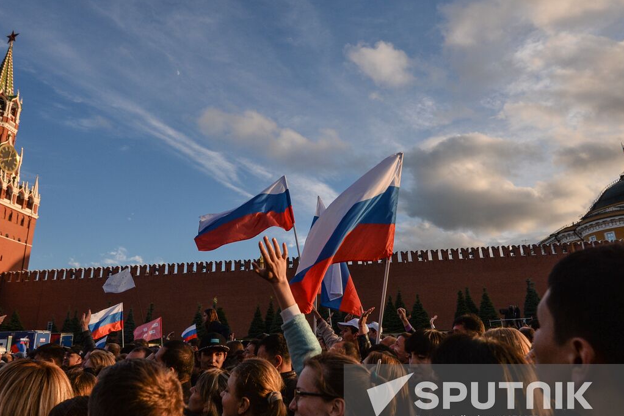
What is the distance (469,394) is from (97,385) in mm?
1369

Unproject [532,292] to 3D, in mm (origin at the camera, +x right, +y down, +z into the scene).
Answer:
(13491, 5192, 28977)

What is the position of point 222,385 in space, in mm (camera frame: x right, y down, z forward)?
(-580, 1149, 3081)

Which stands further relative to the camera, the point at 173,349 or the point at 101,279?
the point at 101,279

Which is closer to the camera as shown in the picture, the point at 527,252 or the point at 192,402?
the point at 192,402

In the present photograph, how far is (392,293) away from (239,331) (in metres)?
11.2

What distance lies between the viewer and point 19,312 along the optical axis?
37963mm

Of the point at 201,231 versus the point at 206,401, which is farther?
the point at 201,231

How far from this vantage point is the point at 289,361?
4.43 m

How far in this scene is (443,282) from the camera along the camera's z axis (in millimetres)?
32849

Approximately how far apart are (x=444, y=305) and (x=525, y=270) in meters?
5.83

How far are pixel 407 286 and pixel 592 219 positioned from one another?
61.7 feet

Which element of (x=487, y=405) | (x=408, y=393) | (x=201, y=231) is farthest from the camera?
(x=201, y=231)

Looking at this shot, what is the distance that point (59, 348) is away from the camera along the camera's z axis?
4.83m

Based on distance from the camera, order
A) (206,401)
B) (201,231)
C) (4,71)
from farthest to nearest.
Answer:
(4,71) → (201,231) → (206,401)

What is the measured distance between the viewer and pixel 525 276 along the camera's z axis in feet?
104

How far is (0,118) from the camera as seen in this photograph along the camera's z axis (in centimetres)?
4748

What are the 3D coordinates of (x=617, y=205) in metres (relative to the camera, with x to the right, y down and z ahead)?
(26.03, -0.22, 40.21)

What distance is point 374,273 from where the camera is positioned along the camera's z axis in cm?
3402

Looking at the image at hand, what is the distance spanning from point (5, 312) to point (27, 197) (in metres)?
12.2

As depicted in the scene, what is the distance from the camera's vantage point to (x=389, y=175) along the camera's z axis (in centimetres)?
609

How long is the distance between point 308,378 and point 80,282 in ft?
131

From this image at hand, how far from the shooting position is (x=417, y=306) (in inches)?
1195
